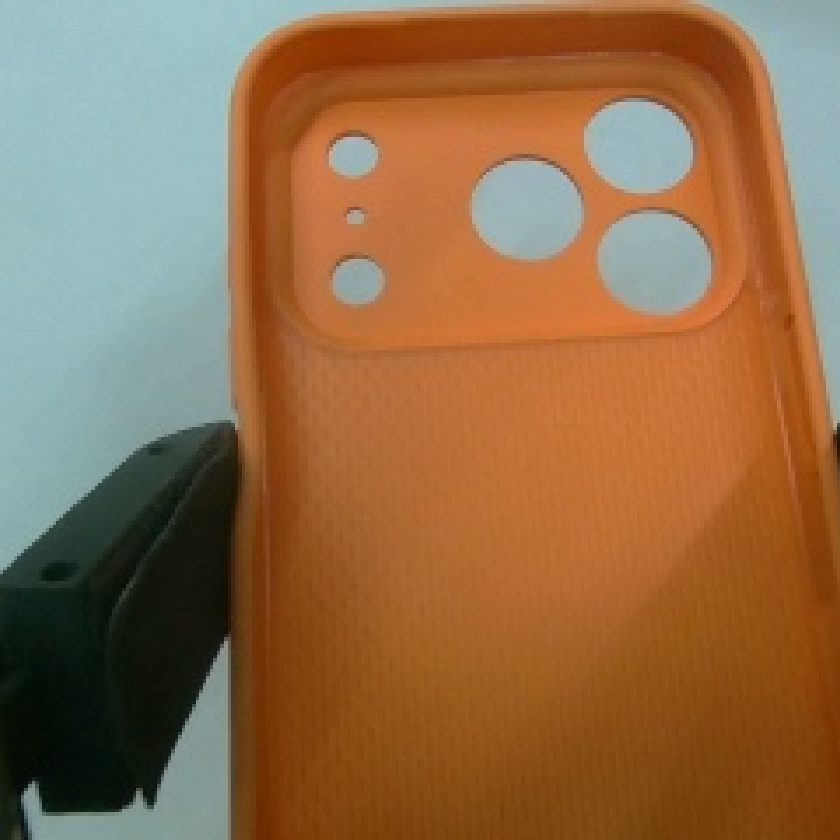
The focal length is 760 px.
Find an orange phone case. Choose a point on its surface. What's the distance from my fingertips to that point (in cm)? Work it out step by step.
Where the fingertips would meet: at (524, 470), depth ≈ 11.4 cm
Orange phone case: at (547, 642), depth ≈ 8.8 cm
Ahead = object depth - fingertip depth = 8.8 - 11.4 = -2.6 cm
Right of the fingertips ≈ 0.1 cm
Down from the fingertips ≈ 1.8 cm
Distance = √(ahead² + right² + down²) = √((-2.6)² + 0.1² + 1.8²) = 3.2 cm
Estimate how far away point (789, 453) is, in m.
0.090
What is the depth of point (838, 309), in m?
0.175
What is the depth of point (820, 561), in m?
0.087
